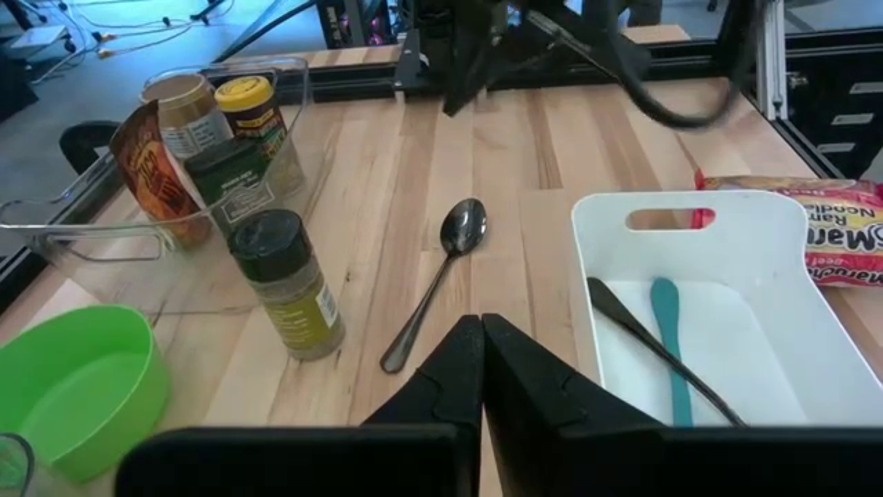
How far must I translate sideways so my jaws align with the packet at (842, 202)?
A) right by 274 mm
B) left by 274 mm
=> A)
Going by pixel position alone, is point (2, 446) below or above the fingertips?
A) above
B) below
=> B)
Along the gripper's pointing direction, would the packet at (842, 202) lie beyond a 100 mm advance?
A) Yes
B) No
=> A)
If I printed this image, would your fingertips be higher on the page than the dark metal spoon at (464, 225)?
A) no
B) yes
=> A)
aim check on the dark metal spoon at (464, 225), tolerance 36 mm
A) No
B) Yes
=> A)
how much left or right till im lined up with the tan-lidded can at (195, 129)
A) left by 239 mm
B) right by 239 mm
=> A)
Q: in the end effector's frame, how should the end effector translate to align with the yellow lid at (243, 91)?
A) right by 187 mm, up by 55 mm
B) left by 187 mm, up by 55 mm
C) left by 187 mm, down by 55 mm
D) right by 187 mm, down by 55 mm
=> B)
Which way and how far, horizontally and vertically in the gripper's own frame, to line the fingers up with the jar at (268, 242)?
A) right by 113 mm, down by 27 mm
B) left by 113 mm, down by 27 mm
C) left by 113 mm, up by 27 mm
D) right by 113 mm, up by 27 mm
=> B)
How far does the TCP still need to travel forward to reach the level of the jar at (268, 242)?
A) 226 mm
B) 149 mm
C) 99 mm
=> B)
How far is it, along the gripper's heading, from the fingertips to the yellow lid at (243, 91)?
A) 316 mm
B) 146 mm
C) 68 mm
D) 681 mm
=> A)
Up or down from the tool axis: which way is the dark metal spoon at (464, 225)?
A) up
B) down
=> B)
